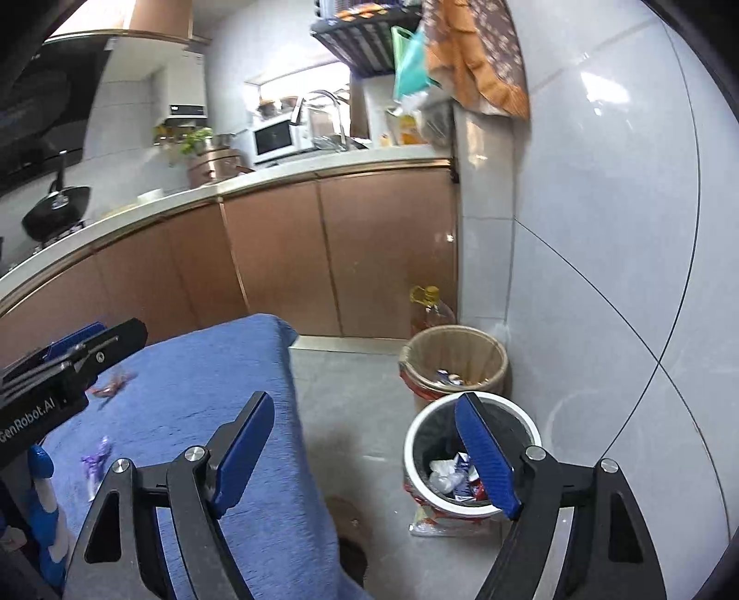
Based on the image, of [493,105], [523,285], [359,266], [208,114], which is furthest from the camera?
[208,114]

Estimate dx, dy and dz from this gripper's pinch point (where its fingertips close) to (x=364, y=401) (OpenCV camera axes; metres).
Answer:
(-0.001, 0.244, 0.832)

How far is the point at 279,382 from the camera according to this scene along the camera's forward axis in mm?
395

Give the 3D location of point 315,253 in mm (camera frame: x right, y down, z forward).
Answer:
(-180, -243, 1005)

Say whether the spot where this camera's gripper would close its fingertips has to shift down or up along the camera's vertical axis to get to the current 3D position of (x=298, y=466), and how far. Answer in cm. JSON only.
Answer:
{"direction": "down", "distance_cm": 12.3}

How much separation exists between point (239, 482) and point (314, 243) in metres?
0.98

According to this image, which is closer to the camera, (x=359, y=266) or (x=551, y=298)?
(x=551, y=298)

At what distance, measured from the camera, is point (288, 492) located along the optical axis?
0.786 feet

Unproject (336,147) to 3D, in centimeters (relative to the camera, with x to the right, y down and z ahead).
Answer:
(-13.6, -83.8, 119.0)

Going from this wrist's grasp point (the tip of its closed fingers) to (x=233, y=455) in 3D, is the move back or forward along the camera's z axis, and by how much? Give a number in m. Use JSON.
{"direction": "back", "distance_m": 0.057}

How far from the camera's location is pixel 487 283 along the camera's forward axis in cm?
73.1

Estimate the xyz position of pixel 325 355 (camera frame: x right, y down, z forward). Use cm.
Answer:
(-16.7, 15.2, 121.6)

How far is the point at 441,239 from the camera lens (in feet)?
2.86

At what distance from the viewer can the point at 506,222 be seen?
2.072 feet

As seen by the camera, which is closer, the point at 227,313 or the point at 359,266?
the point at 359,266

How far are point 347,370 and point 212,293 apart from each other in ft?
2.04

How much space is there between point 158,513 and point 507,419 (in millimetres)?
574

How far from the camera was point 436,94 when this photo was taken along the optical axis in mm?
464

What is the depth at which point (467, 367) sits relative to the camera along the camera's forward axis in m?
0.83

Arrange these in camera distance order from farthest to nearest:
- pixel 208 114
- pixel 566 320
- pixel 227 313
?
pixel 208 114
pixel 227 313
pixel 566 320

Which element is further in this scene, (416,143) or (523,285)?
(416,143)

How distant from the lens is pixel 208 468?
66mm

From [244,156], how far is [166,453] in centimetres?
163.5

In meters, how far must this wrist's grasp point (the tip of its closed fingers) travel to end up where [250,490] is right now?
0.22

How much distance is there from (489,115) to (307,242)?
2.404ft

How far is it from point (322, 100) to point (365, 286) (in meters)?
1.06

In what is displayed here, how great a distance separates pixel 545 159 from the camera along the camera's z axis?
1.180 ft
